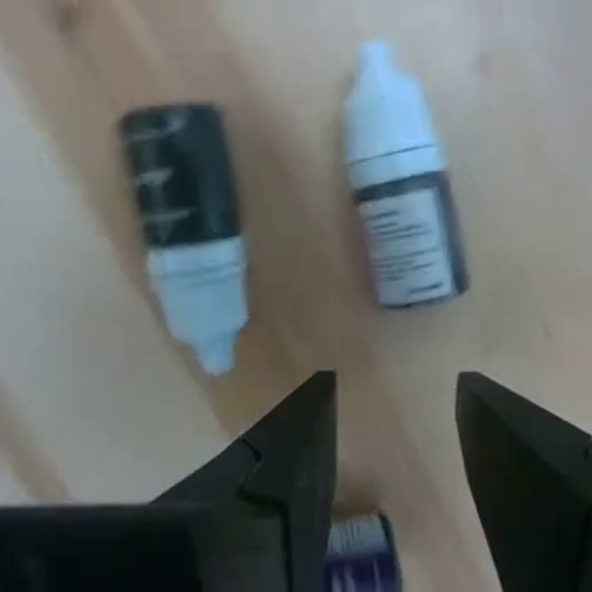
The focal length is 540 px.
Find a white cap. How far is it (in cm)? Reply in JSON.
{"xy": [387, 109], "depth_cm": 9.4}
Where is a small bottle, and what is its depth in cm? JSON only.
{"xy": [398, 175], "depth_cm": 9.4}
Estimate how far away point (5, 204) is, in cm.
10.4
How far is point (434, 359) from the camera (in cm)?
11.9
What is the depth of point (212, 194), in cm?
9.3
